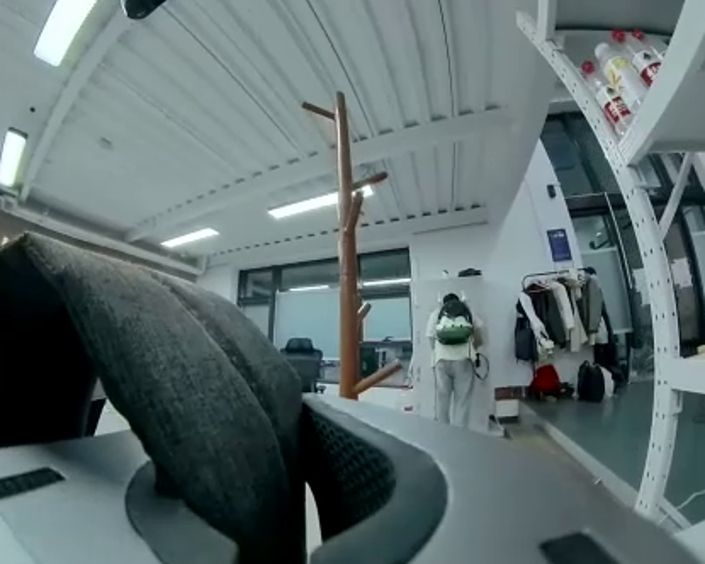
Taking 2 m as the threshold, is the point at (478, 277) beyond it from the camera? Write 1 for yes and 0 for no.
1
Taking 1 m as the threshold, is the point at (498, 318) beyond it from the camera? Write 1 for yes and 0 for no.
1
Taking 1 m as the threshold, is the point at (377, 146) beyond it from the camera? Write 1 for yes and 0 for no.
1
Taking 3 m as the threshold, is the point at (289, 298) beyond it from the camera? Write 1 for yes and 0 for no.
1
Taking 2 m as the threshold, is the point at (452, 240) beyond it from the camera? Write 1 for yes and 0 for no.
1
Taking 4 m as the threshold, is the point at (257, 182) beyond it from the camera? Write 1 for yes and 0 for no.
0
